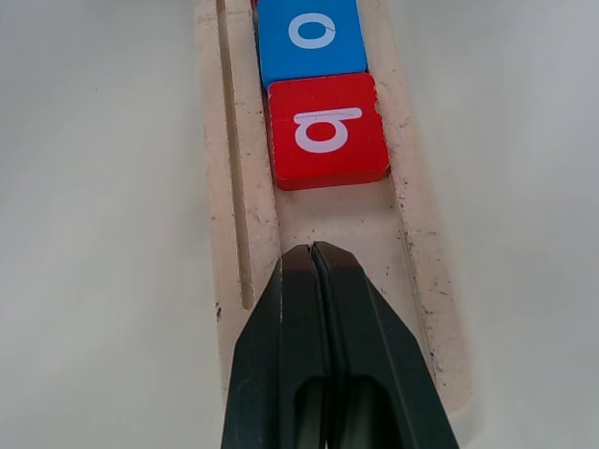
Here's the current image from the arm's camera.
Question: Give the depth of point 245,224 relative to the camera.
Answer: 10.4 cm

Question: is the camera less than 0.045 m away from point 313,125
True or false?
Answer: false

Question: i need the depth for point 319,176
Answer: 10.0 cm

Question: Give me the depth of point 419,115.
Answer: 12.0 cm

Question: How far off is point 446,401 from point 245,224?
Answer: 6.6 cm

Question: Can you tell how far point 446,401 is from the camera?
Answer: 8.9 cm

